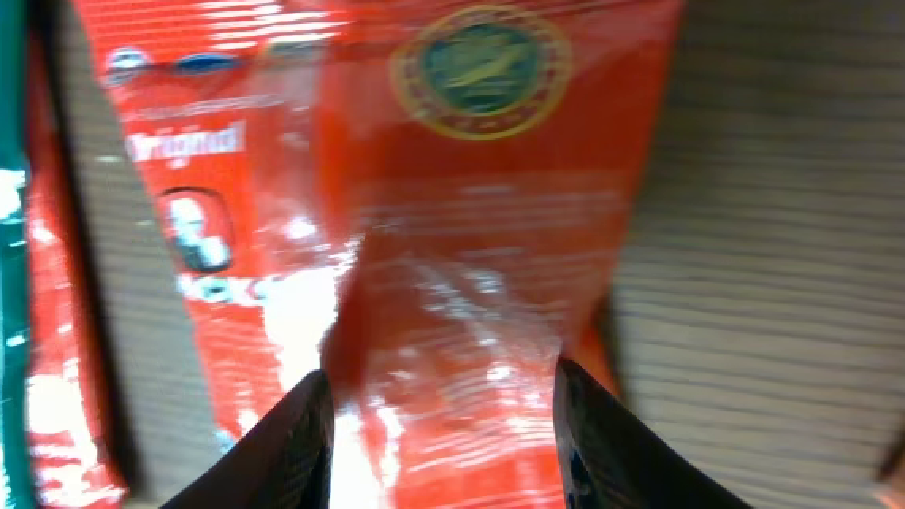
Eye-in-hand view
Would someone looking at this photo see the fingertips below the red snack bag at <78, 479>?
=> no
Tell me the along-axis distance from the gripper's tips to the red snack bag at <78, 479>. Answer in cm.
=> about 2.6 centimetres
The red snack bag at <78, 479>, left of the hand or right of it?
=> left
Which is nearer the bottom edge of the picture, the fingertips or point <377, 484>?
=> point <377, 484>
